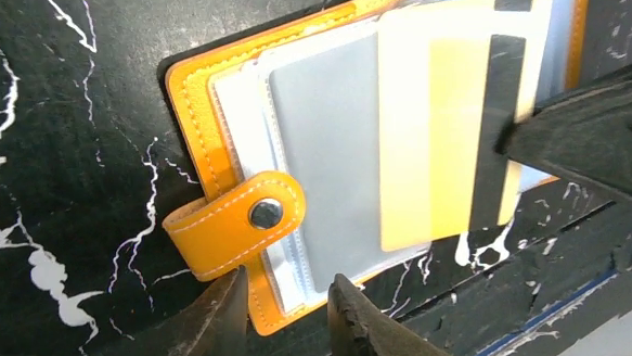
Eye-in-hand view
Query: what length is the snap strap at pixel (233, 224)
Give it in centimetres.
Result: I make the snap strap at pixel (233, 224) about 4 centimetres.
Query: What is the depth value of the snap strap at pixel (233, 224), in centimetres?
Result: Depth: 13 centimetres.
